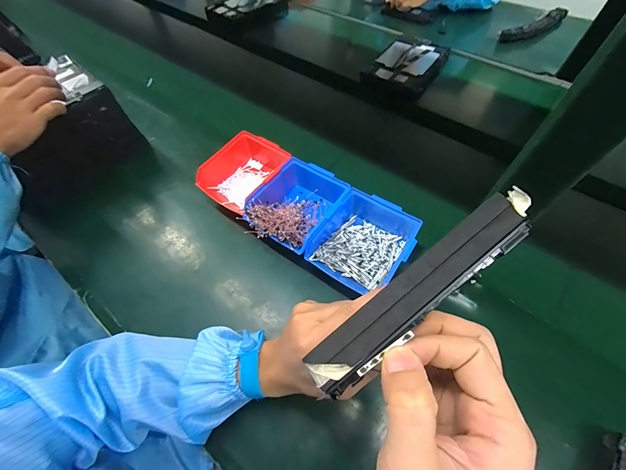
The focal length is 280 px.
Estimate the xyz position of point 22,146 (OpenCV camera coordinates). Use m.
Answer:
(-0.431, -0.131, 0.421)

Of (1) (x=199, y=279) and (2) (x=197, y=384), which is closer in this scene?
(2) (x=197, y=384)

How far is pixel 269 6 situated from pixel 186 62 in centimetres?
42.6

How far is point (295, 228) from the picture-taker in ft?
1.485

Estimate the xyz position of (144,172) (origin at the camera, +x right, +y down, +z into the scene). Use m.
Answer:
(-0.353, -0.131, 0.595)

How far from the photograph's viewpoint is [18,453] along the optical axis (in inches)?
8.87

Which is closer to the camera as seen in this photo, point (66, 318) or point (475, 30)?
point (66, 318)

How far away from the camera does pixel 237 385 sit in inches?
11.32

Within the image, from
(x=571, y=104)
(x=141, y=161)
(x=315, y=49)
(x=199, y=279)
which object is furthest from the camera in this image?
(x=315, y=49)

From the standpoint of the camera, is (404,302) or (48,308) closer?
(404,302)

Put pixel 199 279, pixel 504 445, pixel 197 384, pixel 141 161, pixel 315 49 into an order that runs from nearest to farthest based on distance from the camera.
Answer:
1. pixel 504 445
2. pixel 197 384
3. pixel 199 279
4. pixel 141 161
5. pixel 315 49

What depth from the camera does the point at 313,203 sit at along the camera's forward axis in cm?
50.4

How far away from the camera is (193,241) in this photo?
48.5cm

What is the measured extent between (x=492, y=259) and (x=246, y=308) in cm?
34.0

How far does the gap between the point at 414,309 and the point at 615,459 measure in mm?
350

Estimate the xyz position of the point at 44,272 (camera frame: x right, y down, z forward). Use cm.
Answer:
(-61.5, 8.5, 65.2)

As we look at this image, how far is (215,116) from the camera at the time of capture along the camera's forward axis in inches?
24.15

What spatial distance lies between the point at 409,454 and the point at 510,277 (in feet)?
1.520

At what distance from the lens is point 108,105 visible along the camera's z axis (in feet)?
1.691

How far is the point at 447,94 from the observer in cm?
145.7

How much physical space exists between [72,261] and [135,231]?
105 millimetres

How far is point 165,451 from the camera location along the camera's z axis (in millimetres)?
410

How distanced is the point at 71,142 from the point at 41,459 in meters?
0.490
